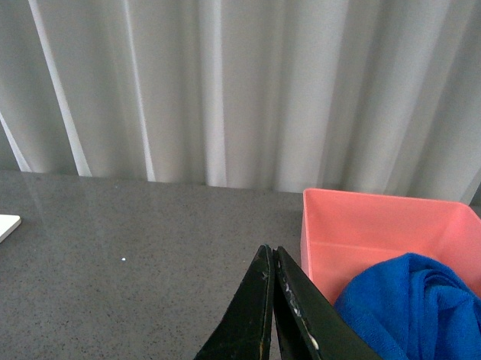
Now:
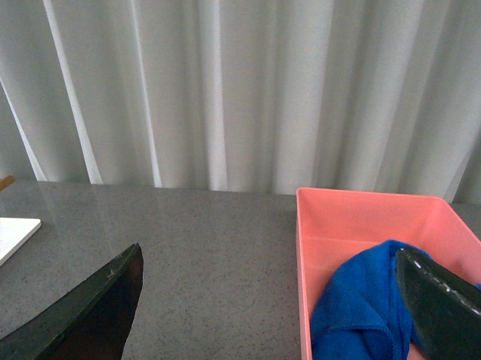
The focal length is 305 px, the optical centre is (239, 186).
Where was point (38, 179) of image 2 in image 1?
[22, 170]
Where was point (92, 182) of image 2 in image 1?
[80, 174]
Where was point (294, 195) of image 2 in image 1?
[299, 194]
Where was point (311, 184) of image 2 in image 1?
[318, 182]
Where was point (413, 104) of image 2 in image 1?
[434, 96]
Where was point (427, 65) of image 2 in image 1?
[454, 53]
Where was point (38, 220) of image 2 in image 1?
[17, 217]
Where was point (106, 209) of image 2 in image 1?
[94, 205]
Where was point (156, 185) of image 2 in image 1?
[149, 179]
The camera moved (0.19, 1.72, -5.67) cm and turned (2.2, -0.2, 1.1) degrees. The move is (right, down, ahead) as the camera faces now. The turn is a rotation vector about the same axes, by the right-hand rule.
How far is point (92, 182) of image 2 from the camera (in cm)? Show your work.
Match in image 1: (80, 174)
Lens distortion: small
Without the rotation = (80, 174) rotated by (-2.2, 0.2, -1.1) degrees = (81, 189)
Parallax in x = 81 - 92 = -11 px
Pixels from centre = 81 - 239 = -158 px
Depth = (focal length · move right - pixels from centre · move ahead) / parallax = (305 · 0.19 - (-158) · (-5.67)) / (-11) = (57.95 - 895.86) / (-11) = -837.91 / (-11) = 76.2 cm
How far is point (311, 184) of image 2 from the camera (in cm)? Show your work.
Match in image 1: (318, 182)
Lens distortion: small
Without the rotation = (318, 182) rotated by (-2.2, 0.2, -1.1) degrees = (319, 192)
Parallax in x = 319 - 311 = 8 px, too small to triangulate
Depth by eye ≈ 70.6 cm
